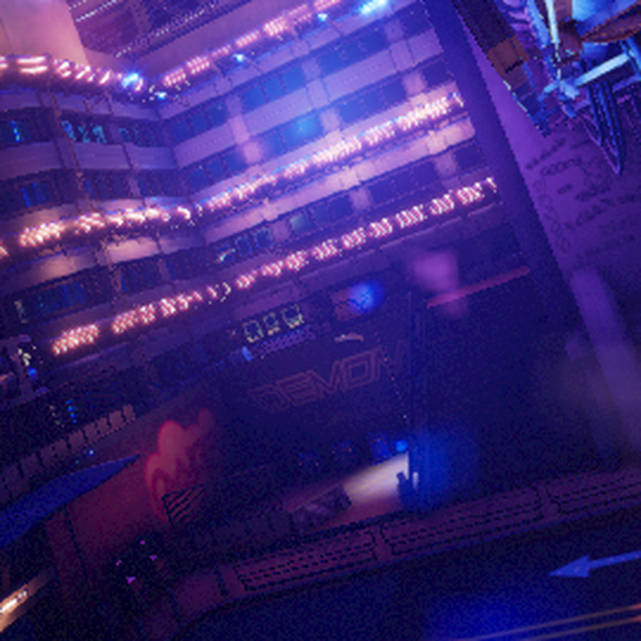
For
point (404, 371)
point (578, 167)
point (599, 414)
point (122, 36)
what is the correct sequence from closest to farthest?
1. point (578, 167)
2. point (599, 414)
3. point (404, 371)
4. point (122, 36)

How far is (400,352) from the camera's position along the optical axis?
120 feet

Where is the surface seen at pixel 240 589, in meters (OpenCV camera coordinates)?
(-2.65, 8.75, 27.47)

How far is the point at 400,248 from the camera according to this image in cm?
4032

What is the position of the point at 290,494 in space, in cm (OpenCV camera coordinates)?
(-131, 755, 3633)

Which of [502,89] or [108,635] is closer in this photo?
[502,89]

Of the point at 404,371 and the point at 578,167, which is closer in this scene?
the point at 578,167

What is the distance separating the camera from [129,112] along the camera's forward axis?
132 feet

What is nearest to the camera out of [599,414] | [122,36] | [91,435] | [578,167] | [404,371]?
[578,167]

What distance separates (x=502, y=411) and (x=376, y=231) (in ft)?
45.1

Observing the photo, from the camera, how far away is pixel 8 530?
2104cm

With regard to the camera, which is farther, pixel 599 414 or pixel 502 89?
pixel 599 414

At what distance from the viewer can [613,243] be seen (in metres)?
24.7

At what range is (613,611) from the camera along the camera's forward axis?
59.1ft

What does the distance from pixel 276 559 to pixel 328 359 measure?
1121 centimetres

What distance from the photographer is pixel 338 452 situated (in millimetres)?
36760

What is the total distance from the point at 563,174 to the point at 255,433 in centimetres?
2155

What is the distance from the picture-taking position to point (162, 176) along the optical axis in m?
42.6

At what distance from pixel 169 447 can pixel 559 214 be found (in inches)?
775

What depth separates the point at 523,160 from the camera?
82.1 ft

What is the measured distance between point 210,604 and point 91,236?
1656 centimetres

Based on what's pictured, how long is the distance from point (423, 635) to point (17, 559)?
45.0 feet

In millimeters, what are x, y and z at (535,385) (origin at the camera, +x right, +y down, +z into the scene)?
(8181, 2221, 29495)
